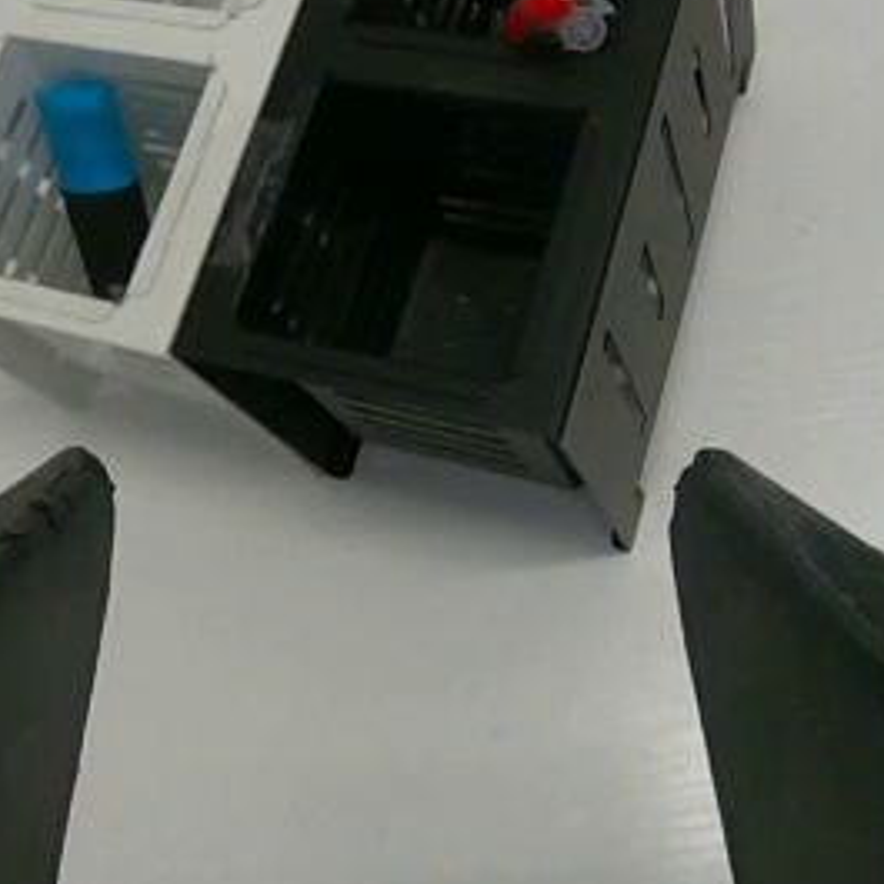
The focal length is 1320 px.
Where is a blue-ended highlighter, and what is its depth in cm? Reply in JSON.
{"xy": [88, 148], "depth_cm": 40.7}
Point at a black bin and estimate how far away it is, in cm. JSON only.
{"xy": [658, 235], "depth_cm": 36.8}
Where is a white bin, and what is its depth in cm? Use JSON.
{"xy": [41, 331], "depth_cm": 37.3}
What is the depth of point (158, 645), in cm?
44.5
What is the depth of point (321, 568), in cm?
44.0
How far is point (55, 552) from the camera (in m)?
0.123
